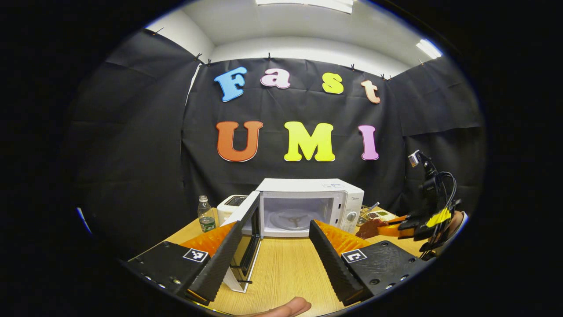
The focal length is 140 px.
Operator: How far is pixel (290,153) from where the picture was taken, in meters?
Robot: Approximately 0.874 m.
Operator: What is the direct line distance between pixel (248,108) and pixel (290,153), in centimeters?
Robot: I'd say 44.5 cm.
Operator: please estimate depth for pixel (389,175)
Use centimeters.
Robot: About 83.2 cm from the camera.
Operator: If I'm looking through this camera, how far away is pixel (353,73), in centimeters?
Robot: Looks like 89.1 cm.
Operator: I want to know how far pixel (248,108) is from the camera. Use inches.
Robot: The depth is 34.1 in.
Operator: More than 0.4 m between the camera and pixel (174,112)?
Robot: yes
